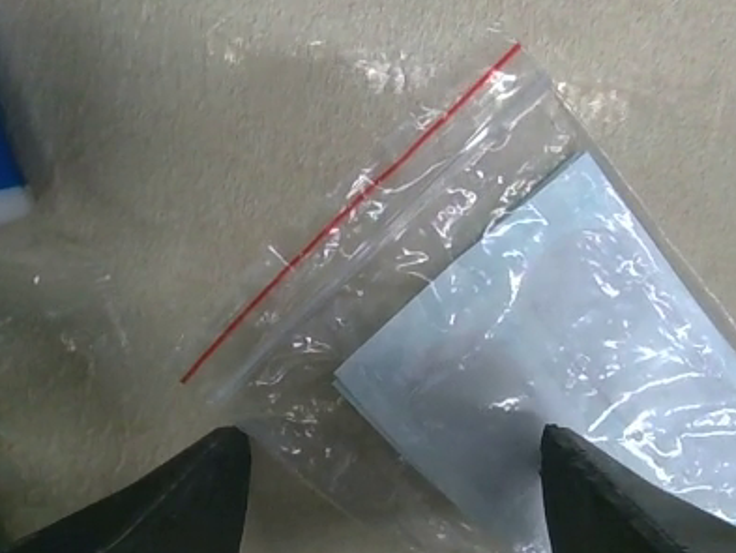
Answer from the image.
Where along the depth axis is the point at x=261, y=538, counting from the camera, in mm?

Looking through the camera, the point at x=261, y=538 is about 156 mm away.

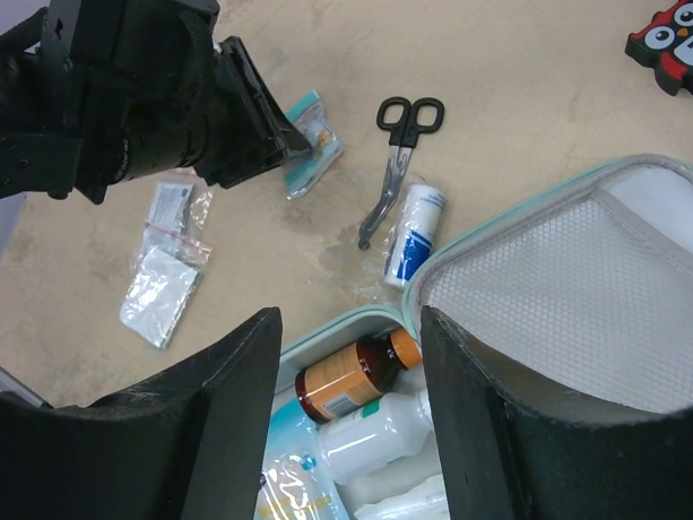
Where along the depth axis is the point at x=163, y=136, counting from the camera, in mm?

Looking through the camera, the point at x=163, y=136 is about 270 mm away.

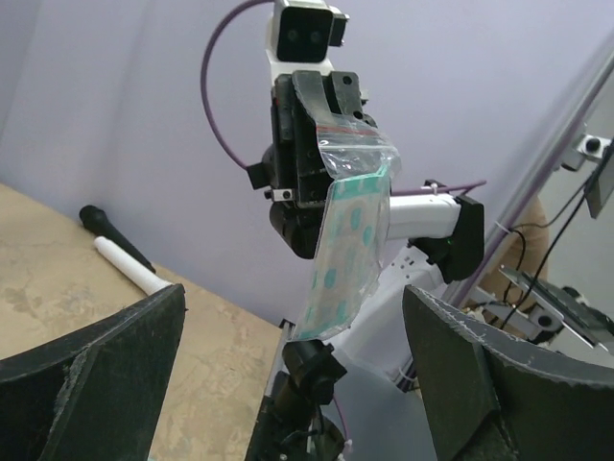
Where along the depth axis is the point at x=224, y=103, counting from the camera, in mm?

Looking through the camera, the point at x=224, y=103 is about 756 mm away.

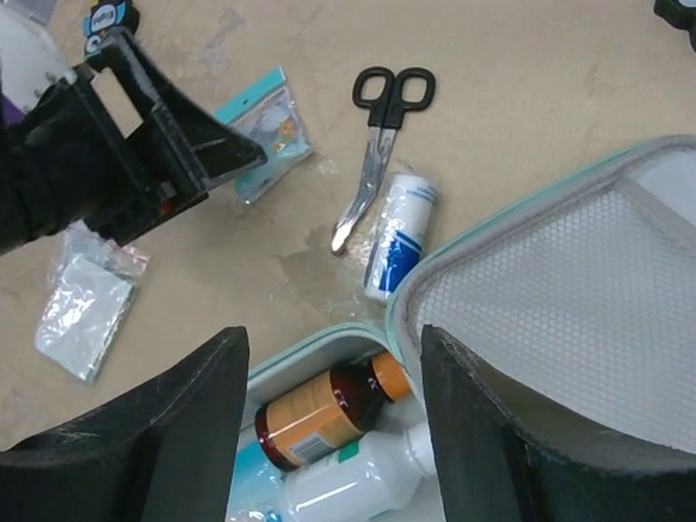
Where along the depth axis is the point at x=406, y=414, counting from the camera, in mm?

Looking through the camera, the point at x=406, y=414 is about 341 mm away.

